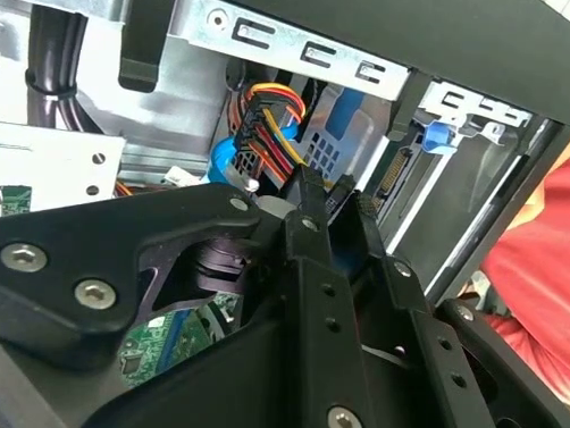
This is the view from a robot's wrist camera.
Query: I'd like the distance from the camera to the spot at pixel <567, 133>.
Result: Approximately 227 mm
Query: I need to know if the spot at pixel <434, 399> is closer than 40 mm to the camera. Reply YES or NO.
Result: NO
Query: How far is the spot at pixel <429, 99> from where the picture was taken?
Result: Approximately 167 mm
